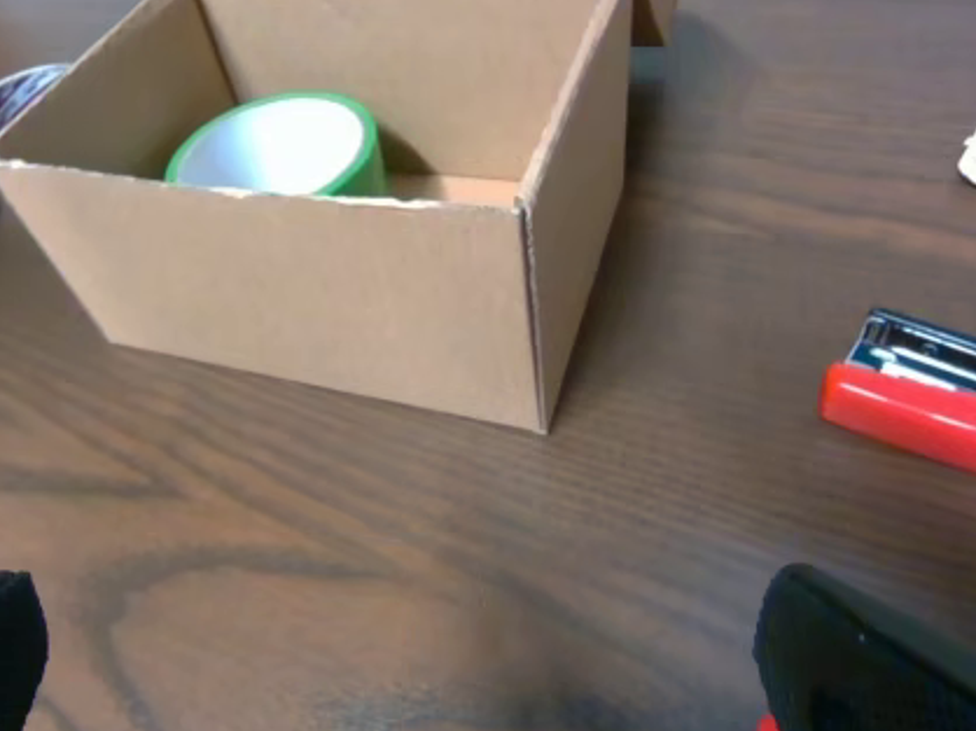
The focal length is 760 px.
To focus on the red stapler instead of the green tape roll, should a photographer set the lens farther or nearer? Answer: nearer
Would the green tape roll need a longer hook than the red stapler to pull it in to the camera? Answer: yes
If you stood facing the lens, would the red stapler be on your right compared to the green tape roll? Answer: no
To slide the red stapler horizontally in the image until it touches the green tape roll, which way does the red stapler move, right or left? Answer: left
